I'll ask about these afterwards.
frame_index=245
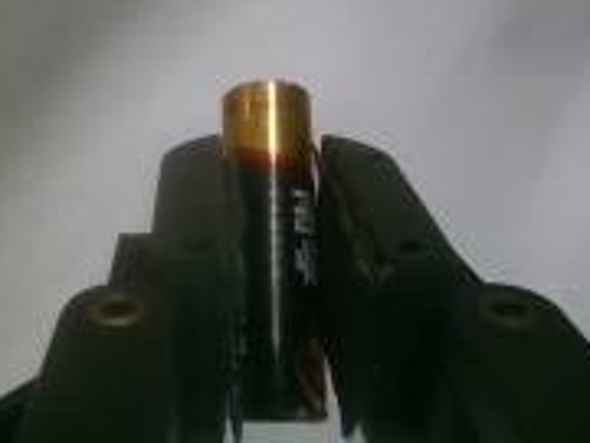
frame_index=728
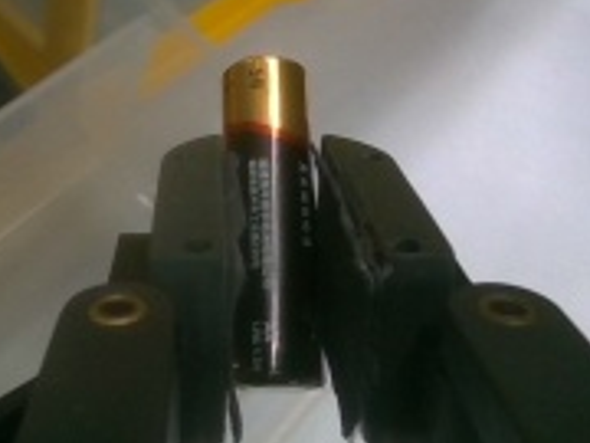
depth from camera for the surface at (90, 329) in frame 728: approx. 0.067 metres
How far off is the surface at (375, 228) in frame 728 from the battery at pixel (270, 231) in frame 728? approx. 0.016 metres
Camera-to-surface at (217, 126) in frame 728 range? approx. 0.257 metres
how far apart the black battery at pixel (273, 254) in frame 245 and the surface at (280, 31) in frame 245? approx. 0.173 metres
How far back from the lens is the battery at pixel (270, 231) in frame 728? approx. 0.092 metres
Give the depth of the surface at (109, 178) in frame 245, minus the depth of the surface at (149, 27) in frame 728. 0.060 metres
